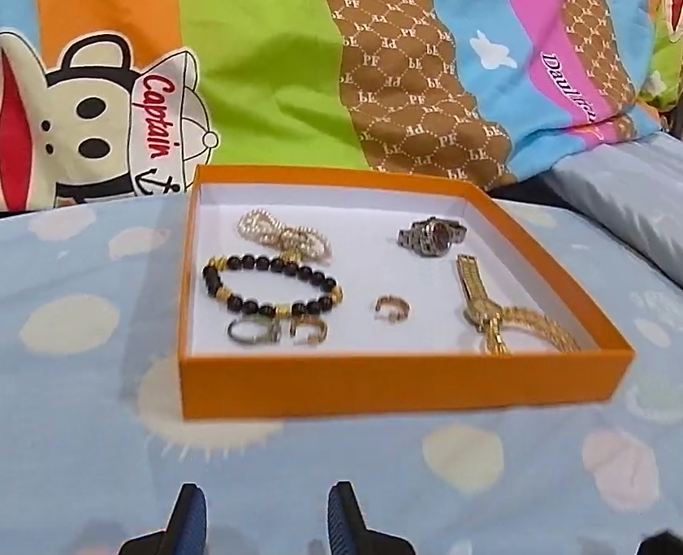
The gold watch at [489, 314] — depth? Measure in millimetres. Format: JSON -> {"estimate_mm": 261}
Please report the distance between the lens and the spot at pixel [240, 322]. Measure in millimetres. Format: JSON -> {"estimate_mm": 231}
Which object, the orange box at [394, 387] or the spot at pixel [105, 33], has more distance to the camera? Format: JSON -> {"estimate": "spot at pixel [105, 33]"}
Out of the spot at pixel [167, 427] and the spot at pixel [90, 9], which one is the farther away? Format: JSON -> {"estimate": "spot at pixel [90, 9]"}
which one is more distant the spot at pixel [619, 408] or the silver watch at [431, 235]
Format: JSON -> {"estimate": "silver watch at [431, 235]"}
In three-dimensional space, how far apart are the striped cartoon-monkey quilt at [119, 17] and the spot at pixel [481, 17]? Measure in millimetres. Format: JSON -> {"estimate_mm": 413}
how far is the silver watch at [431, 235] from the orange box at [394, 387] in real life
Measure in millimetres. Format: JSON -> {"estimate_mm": 153}
